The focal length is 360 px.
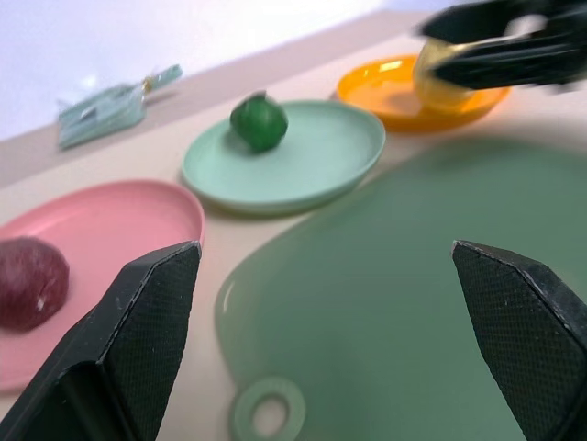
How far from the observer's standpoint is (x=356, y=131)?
363mm

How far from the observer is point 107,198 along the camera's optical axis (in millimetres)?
328

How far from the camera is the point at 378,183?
30.7cm

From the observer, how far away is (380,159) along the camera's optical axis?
0.34 meters

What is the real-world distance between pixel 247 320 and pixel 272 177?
0.15m

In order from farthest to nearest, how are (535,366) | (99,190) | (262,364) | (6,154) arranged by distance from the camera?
(6,154), (99,190), (262,364), (535,366)

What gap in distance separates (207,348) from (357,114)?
27.7cm

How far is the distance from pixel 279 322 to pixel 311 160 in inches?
7.20

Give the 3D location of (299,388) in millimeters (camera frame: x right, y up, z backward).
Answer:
(3, -82, -175)

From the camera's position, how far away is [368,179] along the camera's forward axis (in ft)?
1.03

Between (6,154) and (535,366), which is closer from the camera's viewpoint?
(535,366)

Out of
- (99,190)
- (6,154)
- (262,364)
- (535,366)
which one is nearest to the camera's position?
(535,366)

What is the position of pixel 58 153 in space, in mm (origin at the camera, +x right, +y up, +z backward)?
(-311, 89, -471)

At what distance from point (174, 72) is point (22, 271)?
427 millimetres

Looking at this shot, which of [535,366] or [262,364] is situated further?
[262,364]

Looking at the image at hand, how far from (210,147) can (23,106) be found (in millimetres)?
387

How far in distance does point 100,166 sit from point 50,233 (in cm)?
13.8

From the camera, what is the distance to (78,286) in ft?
0.83

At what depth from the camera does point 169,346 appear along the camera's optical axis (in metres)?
0.08

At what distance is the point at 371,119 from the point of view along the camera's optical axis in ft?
1.17

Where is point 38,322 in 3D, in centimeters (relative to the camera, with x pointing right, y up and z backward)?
(-16.2, -6.5, -22.7)

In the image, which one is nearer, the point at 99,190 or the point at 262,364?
the point at 262,364

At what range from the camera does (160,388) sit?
0.07m
